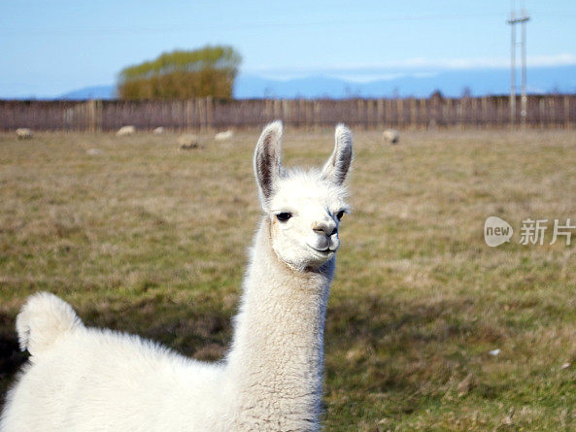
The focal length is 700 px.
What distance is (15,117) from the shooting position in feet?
132

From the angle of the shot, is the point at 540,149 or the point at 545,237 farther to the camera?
the point at 540,149

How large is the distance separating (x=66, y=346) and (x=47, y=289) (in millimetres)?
5030

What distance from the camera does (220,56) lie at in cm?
6916

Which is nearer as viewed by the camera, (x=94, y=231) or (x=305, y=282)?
(x=305, y=282)

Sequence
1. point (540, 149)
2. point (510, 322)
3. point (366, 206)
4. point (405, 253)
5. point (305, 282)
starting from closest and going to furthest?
point (305, 282)
point (510, 322)
point (405, 253)
point (366, 206)
point (540, 149)

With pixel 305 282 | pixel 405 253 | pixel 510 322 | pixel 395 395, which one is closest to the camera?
pixel 305 282

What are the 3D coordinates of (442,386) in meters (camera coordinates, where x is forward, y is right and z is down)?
(5.61, 1.25, 1.38)

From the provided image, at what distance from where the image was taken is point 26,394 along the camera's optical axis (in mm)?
3142

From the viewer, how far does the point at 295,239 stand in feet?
8.47

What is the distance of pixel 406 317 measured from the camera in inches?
289

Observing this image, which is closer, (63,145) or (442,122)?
(63,145)

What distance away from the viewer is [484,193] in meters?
15.3

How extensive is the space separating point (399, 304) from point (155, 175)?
1219 centimetres

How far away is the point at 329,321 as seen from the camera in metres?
7.21

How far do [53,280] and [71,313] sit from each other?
17.6 ft

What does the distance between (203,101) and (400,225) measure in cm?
3308

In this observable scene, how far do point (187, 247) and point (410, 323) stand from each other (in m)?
4.54

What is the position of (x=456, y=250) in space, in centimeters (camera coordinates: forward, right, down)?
(1046, 253, 53)

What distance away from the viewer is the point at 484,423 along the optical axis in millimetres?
4949

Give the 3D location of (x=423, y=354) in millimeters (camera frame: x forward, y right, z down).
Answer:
(6308, 1236, 1262)

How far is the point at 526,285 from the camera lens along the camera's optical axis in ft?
28.1

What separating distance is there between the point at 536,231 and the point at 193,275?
597cm
